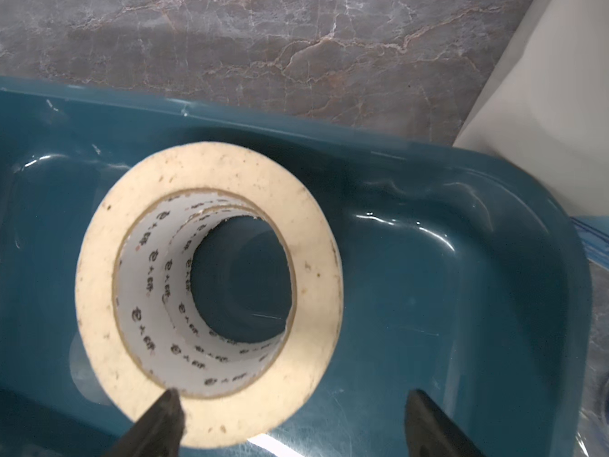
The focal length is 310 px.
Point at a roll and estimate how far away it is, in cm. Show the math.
Pixel: (153, 347)
Endpoints: (86, 233), (331, 353)
Size in pixels = sqrt((331 - 86)**2 + (353 - 233)**2) = 273 px
Actual size ~ 11.8 cm
Distance = focal length * actual size / size in pixels = 310 * 11.8 / 273 = 13.4 cm
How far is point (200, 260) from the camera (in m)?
0.205
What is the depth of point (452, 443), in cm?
7.5
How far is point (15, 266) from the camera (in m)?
0.232
